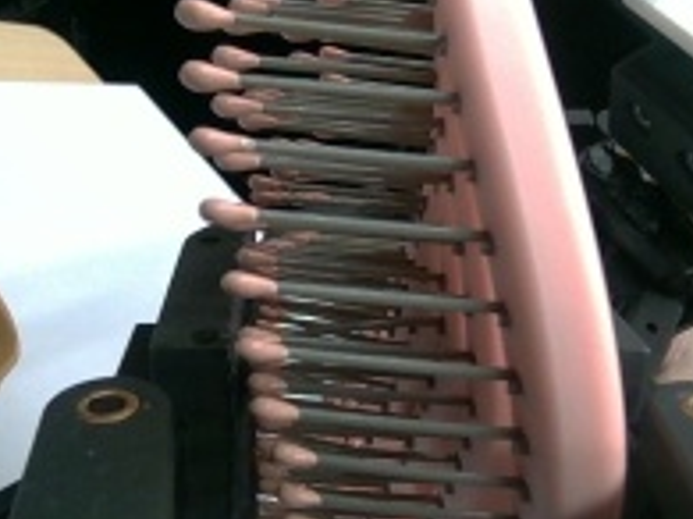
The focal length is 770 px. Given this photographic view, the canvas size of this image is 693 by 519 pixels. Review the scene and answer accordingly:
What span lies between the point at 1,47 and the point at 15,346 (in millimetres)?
409

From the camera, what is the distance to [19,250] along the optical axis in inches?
15.95

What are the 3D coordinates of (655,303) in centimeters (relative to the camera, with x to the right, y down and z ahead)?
(7.7, 1.1, 20.0)

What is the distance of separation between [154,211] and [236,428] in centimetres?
46.3

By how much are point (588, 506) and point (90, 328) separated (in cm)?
36.8

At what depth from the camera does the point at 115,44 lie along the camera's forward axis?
5.065 feet

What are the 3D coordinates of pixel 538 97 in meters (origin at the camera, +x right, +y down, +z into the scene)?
(0.017, -0.015, 0.070)

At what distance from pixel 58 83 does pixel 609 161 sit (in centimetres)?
49.1

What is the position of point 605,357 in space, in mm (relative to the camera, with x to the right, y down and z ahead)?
(22, 8, 67)

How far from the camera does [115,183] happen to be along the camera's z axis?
51.5cm

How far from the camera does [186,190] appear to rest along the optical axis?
22.71 inches

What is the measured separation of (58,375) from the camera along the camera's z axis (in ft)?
1.19

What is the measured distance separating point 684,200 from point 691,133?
22 millimetres

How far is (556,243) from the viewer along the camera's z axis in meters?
0.07

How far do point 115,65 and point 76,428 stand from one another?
1615mm

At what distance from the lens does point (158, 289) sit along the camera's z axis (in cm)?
46.4

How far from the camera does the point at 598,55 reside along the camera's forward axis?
1196 millimetres

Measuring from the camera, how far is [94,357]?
38.7cm
